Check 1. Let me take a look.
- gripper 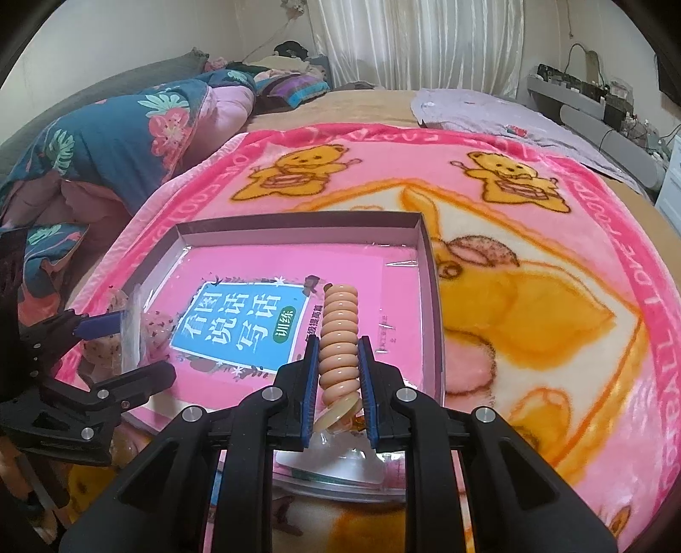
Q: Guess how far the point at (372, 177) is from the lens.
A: 370 mm
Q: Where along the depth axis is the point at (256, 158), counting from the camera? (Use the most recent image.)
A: 504 mm
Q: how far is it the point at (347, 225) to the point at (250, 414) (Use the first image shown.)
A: 215 mm
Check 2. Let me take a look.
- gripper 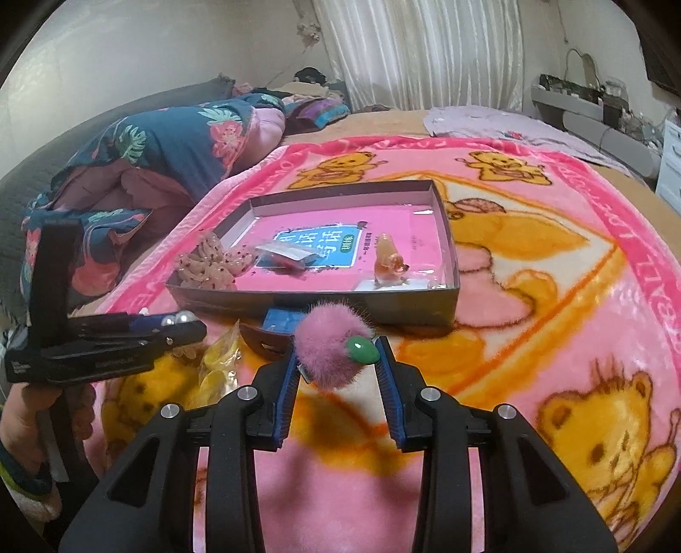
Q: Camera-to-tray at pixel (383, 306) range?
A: 193 mm
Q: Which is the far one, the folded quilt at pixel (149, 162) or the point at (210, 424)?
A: the folded quilt at pixel (149, 162)
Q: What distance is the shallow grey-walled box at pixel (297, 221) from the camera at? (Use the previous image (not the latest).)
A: 264 mm
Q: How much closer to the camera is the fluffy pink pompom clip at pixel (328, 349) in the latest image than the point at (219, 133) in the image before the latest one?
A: 501 mm
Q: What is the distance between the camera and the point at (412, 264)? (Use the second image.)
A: 252 mm
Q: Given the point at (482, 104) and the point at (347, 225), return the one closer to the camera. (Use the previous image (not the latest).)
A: the point at (347, 225)
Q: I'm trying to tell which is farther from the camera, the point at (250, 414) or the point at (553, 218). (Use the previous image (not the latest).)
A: the point at (553, 218)
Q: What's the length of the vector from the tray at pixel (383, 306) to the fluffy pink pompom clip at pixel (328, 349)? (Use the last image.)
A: 92 mm
